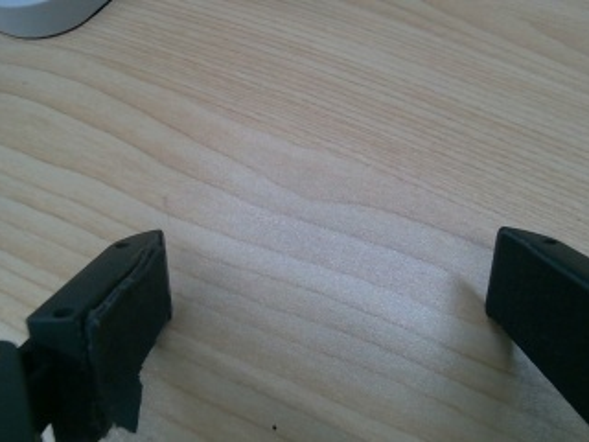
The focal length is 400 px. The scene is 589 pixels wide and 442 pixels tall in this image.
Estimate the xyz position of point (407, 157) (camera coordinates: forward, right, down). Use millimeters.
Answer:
(124, 35, -20)

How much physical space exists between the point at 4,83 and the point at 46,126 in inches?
1.14

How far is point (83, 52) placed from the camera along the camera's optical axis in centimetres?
14.8

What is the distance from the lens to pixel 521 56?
0.478ft

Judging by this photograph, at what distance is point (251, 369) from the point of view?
9.5cm

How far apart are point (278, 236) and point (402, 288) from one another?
0.036 m

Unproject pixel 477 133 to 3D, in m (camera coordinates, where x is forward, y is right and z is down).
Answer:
(0.128, 0.059, -0.028)

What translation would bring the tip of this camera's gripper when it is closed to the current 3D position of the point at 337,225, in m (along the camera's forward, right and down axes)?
(0.000, 0.004, -0.005)

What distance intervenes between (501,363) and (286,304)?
0.176 feet

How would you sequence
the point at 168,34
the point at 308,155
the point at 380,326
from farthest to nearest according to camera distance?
the point at 168,34, the point at 308,155, the point at 380,326

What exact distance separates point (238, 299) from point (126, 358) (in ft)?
0.128

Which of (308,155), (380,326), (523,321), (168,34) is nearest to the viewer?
(523,321)

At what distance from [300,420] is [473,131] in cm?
10.1

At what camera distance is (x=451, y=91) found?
0.137m

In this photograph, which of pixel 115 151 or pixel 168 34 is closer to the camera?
pixel 115 151

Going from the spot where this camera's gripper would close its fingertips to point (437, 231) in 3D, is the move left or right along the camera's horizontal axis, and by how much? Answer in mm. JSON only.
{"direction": "right", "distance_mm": 31}

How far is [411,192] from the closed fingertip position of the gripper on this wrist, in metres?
0.030

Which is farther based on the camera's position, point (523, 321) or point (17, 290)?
point (17, 290)

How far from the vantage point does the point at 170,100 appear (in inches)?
5.36

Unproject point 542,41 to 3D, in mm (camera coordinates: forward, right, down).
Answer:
(150, 93, -68)

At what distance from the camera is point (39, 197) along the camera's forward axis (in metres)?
0.117

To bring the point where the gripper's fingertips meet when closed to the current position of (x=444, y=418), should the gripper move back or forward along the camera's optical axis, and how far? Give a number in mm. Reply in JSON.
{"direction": "back", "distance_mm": 23}

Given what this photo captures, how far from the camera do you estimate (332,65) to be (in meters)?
0.144

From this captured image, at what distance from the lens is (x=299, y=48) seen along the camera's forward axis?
0.486 ft

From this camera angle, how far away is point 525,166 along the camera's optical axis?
4.80 inches

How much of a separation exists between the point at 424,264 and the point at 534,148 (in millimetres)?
57

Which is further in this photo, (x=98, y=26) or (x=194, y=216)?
(x=98, y=26)
